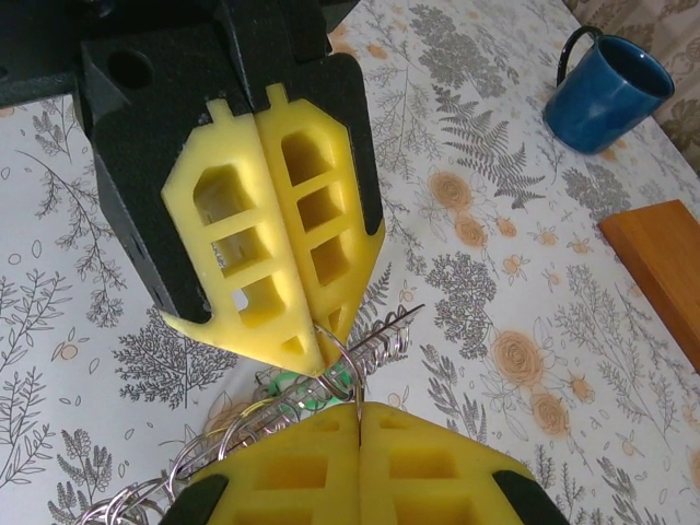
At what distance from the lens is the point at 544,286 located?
348 mm

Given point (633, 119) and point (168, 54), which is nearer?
point (168, 54)

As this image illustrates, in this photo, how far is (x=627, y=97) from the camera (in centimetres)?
39.2

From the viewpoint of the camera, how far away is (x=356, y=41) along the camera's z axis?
0.429m

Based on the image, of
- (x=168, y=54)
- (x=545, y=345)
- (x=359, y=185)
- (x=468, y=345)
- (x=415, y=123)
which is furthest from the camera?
(x=415, y=123)

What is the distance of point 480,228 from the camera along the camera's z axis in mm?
356

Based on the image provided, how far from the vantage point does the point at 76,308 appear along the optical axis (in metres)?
0.228

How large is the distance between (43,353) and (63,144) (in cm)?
13.8

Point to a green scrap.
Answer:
(287, 381)

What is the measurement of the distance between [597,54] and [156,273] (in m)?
0.461

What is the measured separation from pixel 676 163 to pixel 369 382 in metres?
0.508

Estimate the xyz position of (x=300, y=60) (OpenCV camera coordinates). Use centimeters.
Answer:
(-1.0, -4.0, 8.4)

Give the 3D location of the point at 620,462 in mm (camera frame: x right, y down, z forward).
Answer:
(184, 138, 291)

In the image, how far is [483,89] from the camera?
0.462 metres

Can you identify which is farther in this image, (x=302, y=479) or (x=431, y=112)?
(x=431, y=112)

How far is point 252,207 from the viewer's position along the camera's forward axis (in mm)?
83

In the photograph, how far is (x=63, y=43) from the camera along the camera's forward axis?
6.8 centimetres

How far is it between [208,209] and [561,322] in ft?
1.046
